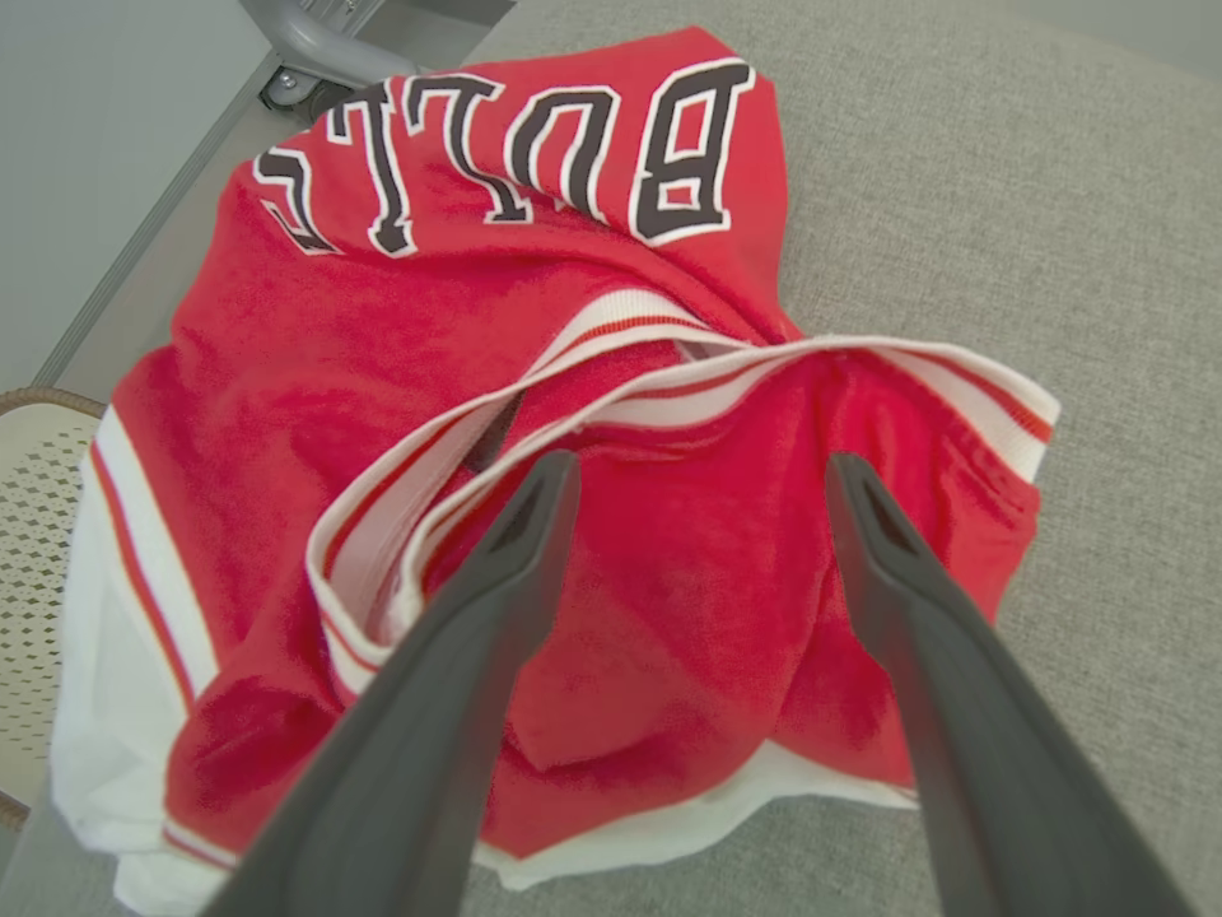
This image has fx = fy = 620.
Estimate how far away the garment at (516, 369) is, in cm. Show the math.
Physical size ≈ 20.3 cm
Edge pixels: (466, 67), (600, 869)
Apparent size = √((600 - 466)² + (869 - 67)²) = 813 px
Distance = focal length · physical size / apparent size = 620 · 20.3 / 813 = 15.5 cm
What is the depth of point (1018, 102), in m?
0.21
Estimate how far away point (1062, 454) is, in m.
0.17
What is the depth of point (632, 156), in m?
0.16
